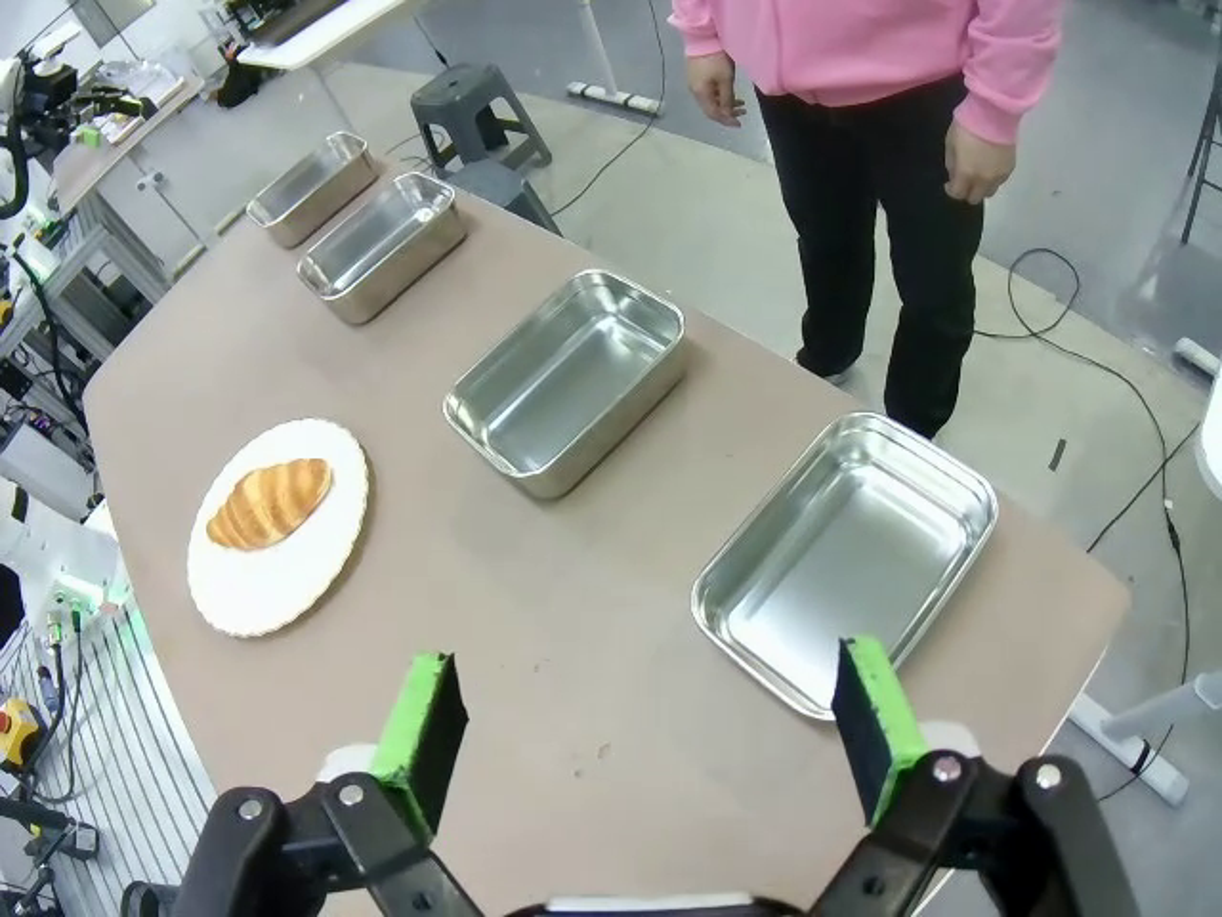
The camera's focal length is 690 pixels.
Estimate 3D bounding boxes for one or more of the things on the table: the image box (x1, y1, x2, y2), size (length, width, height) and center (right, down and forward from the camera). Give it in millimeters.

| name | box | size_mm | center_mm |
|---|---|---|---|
| shallow metal tray | [693, 413, 999, 718] | [186, 128, 44] | [154, 67, 423] |
| shallow metal tray | [443, 269, 685, 499] | [187, 139, 54] | [-27, -62, 553] |

